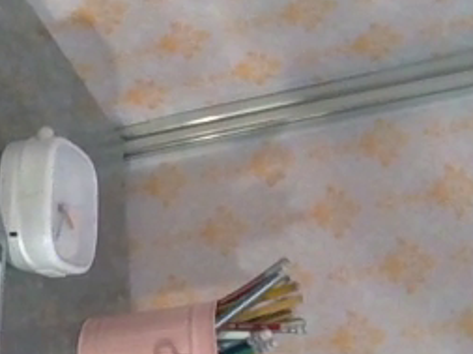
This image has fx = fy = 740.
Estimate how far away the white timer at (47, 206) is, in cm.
49.5
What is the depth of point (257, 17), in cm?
70.9
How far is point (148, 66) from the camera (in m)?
0.771
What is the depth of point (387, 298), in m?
0.750
